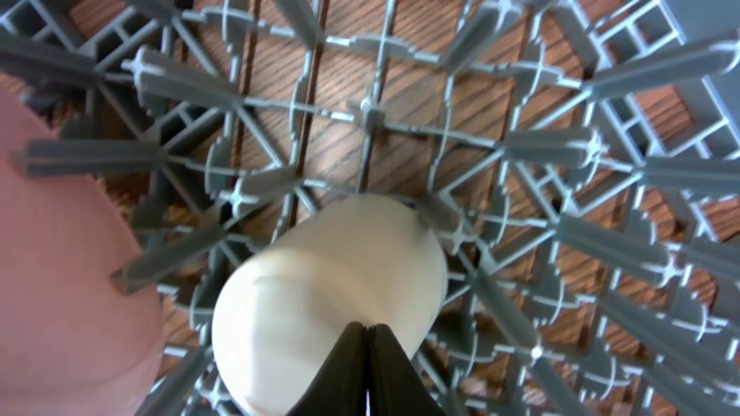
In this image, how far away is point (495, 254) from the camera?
0.209 meters

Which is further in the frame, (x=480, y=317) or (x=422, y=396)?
(x=480, y=317)

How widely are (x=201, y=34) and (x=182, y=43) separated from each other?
12 mm

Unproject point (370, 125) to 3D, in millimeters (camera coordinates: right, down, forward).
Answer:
(2, -42, 193)

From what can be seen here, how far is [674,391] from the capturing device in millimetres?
194

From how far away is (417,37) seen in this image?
8.02 inches

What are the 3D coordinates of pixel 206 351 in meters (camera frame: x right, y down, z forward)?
(-0.093, 0.084, 0.215)

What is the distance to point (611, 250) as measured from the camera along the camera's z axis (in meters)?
0.152

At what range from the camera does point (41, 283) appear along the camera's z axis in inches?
4.15

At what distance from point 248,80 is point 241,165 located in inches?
1.89

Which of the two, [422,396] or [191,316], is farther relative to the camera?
[191,316]

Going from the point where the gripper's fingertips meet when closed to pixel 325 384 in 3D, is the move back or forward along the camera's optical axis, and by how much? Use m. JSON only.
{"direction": "back", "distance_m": 0.032}

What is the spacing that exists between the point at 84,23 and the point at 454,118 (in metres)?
0.210

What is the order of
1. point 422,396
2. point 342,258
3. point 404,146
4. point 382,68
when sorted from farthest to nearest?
point 404,146 > point 382,68 > point 342,258 > point 422,396

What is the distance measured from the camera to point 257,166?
0.706 feet

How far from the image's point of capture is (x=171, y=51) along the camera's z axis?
0.195m

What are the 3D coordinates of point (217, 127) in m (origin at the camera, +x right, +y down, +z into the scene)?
(-0.083, -0.044, 0.209)

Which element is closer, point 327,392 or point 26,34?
point 327,392

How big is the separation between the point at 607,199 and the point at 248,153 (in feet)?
0.662

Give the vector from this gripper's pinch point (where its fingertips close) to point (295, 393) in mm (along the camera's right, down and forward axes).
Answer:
(-20, 18, 10)

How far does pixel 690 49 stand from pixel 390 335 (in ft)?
0.464

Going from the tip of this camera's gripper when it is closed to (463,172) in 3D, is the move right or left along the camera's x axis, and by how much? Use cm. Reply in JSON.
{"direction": "right", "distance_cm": 5.1}

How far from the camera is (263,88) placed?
0.685ft

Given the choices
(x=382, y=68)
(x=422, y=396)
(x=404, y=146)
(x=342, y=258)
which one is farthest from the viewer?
(x=404, y=146)

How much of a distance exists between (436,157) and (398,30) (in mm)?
74

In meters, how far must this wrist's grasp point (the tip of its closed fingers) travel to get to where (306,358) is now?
0.020

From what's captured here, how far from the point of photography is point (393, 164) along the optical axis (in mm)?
211
